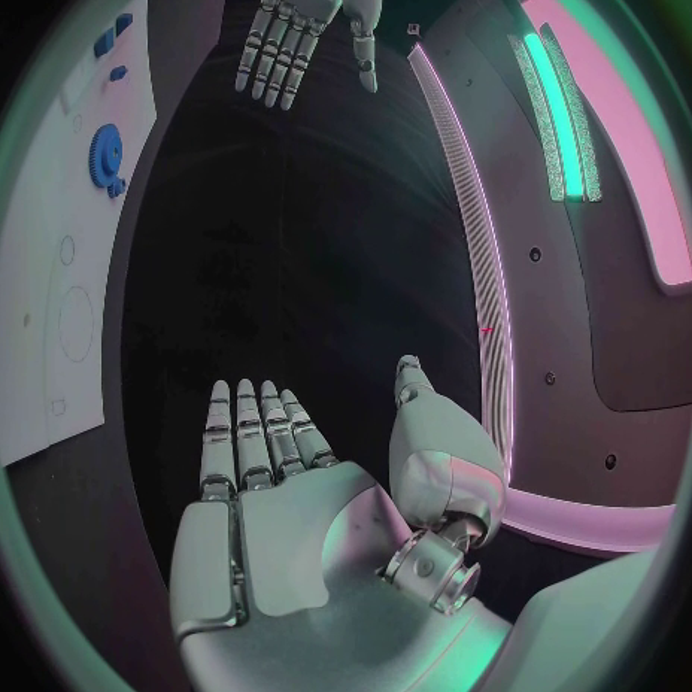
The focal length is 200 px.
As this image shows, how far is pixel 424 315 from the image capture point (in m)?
0.908

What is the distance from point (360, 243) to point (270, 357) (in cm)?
50.3

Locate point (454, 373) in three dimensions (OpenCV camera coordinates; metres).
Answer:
(0.565, 0.114, 0.968)

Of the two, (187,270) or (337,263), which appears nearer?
(187,270)

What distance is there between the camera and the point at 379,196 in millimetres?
877

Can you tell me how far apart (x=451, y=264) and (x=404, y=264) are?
0.406 meters

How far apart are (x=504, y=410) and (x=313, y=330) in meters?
1.136

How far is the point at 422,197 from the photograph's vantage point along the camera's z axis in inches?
41.03

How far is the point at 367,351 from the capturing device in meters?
0.747

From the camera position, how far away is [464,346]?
3.396 ft

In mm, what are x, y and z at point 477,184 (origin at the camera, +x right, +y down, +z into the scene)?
(1047, -1021, 1203)

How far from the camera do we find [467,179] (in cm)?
123.6

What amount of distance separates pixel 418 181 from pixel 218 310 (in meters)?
1.230

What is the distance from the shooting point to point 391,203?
0.906 metres

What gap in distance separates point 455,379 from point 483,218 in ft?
3.265

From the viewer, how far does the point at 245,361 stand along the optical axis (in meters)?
0.551

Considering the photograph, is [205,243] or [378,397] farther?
[378,397]

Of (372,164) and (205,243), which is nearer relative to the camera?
(205,243)

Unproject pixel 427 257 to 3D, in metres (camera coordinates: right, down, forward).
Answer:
(0.426, -0.371, 0.973)

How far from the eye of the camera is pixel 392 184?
938 millimetres

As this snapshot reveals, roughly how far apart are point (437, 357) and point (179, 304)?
104.9 centimetres
